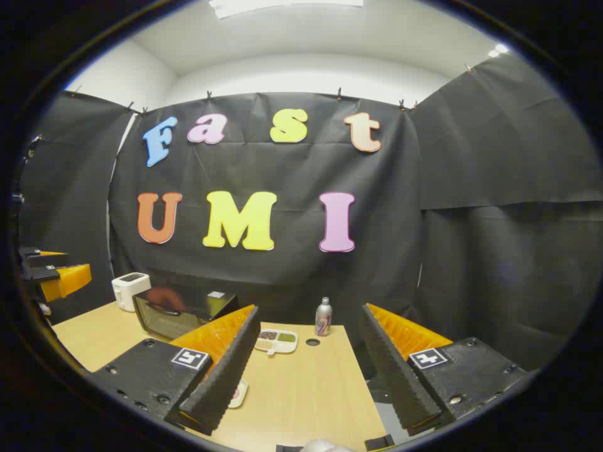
[request] Estimate how far from the lens the spot at pixel column 302, row 206 is. [mm] Leave out the unit.
[reply] 928
[request] How far off is the spot at pixel column 296, row 290 from the spot at pixel column 200, row 265? [mm] Leave out the unit.
[reply] 515
[request] What distance is there between the spot at pixel column 266, row 89 and the spot at pixel column 302, row 206? [mm] Leave out the unit.
[reply] 897
[request] Please compute the straight-line distance between the spot at pixel column 144, row 272 and the spot at pixel column 416, row 225. [mm] Leave out the unit.
[reply] 1608
[request] So is the spot at pixel column 416, row 225 further from the camera than 2100 mm, would you say?
[reply] no
